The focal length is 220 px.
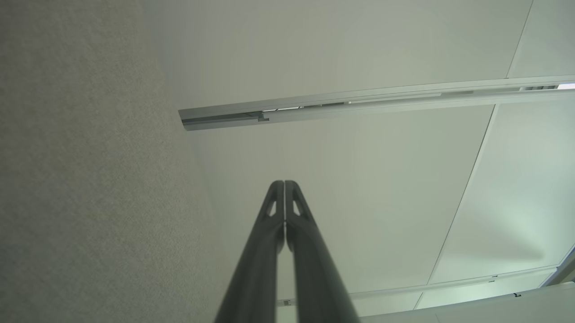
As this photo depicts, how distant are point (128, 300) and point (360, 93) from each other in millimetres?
690

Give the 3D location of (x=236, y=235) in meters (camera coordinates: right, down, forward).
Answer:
(-0.213, 0.275, 0.912)

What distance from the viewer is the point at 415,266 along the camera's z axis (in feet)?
3.54

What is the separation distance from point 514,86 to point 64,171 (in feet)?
3.58

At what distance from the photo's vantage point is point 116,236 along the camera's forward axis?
0.19 metres

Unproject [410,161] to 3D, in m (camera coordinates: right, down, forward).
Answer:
(0.443, -0.027, 0.796)

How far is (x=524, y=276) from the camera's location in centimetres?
119.6

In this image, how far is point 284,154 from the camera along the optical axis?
2.466ft

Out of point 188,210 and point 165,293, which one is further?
point 188,210

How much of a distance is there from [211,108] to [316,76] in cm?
31.9

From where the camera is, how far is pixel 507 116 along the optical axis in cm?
73.6

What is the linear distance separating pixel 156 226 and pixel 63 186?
117mm

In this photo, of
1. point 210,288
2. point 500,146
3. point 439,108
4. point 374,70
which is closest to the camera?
point 210,288

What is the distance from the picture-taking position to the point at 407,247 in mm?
1011

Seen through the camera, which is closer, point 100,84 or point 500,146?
point 100,84

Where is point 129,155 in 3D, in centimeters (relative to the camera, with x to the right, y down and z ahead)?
(-15.9, -1.4, 21.7)

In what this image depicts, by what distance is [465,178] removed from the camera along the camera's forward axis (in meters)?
0.84

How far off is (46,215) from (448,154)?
99.0 cm

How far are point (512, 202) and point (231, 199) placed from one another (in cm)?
119.4

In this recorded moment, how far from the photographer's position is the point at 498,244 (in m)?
1.04

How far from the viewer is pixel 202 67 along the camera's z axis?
590mm

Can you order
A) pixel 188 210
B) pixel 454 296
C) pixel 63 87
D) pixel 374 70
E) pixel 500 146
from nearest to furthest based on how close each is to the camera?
1. pixel 63 87
2. pixel 188 210
3. pixel 374 70
4. pixel 500 146
5. pixel 454 296

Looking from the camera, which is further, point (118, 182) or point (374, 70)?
point (374, 70)
